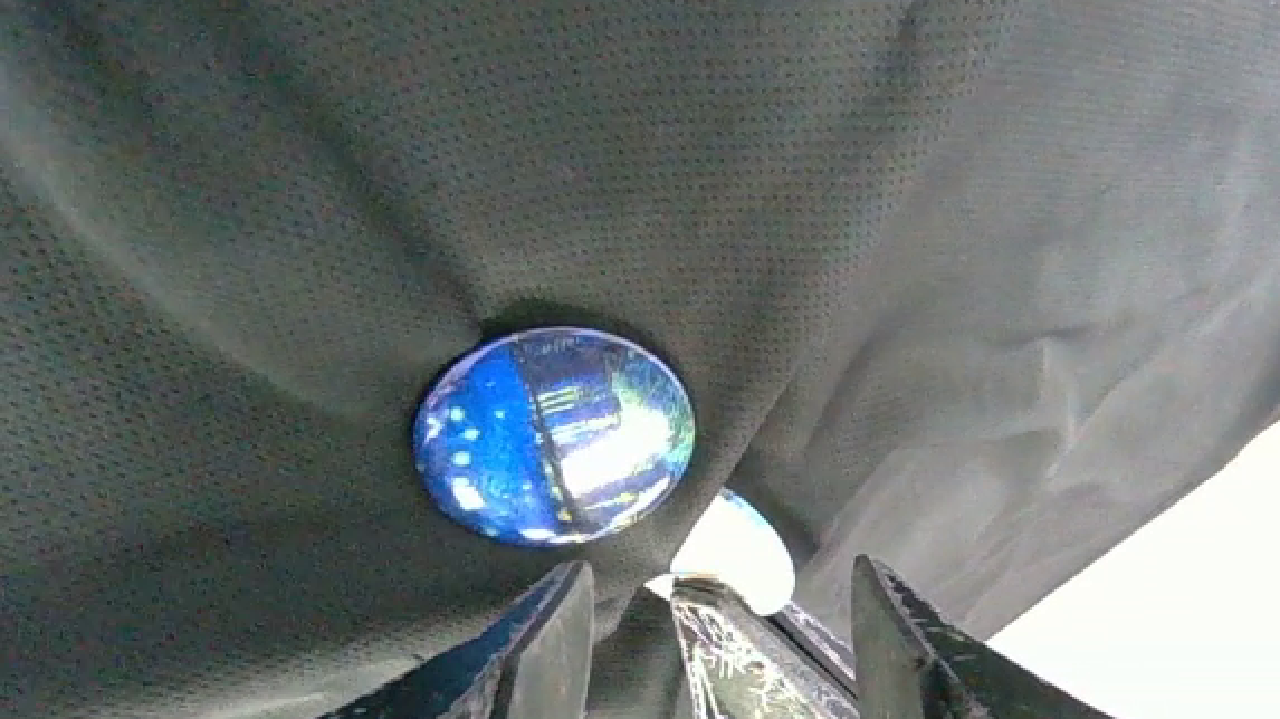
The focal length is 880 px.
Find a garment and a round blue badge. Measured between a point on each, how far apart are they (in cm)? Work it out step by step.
Garment: pixel (990, 217), depth ≈ 17.7 cm
Round blue badge: pixel (552, 436), depth ≈ 13.3 cm
Offset across the image ≈ 9.2 cm
Depth offset = 17.7 - 13.3 = 4.4 cm
Total distance = √(offset across the image² + depth offset²) = √(9.2² + 4.4²) = 10.2 cm
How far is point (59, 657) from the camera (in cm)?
12.0
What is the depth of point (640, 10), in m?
0.100
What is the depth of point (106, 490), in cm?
10.6
